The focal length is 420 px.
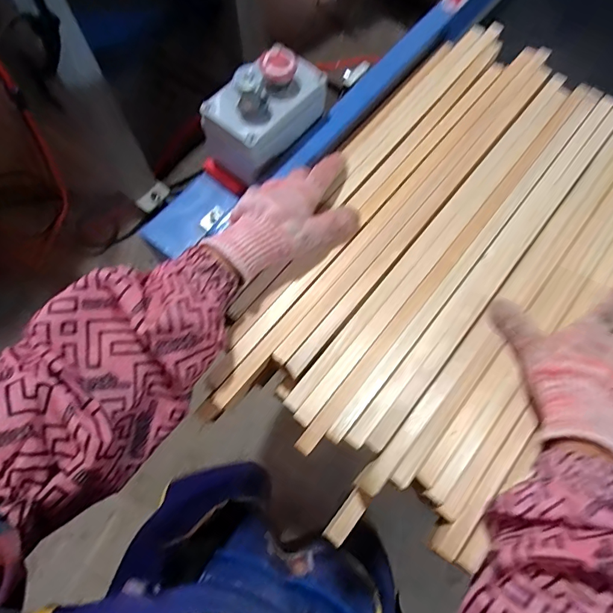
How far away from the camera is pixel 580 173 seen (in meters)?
0.463

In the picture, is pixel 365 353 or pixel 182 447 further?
pixel 182 447

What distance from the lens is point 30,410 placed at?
0.842 ft

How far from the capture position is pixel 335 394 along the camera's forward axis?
1.239 ft

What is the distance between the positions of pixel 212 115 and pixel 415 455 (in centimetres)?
38.9

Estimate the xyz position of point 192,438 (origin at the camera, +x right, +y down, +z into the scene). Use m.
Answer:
(-0.345, 0.398, 1.274)

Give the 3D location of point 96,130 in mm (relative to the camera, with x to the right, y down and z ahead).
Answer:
(-615, -515, 1230)

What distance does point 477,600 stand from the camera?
266mm

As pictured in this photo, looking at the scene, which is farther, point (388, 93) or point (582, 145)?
point (388, 93)

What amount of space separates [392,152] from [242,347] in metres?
0.273

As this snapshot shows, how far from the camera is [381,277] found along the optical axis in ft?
1.367

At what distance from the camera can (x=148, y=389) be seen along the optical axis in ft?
1.107

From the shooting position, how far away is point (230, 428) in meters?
1.272

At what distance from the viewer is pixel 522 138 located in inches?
18.67

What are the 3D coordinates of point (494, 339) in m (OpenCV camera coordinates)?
(0.176, 0.031, 0.395)

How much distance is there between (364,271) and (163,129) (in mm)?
1199

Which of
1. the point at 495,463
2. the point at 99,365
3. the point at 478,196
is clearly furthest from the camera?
the point at 478,196

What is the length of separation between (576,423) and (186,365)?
11.78 inches

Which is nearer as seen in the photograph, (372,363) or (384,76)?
(372,363)

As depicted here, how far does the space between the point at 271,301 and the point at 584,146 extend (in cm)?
39.5

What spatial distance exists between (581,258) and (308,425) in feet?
1.055

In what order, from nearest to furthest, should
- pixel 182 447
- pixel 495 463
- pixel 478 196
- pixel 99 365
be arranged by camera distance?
1. pixel 99 365
2. pixel 495 463
3. pixel 478 196
4. pixel 182 447

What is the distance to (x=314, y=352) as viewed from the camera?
0.389 m
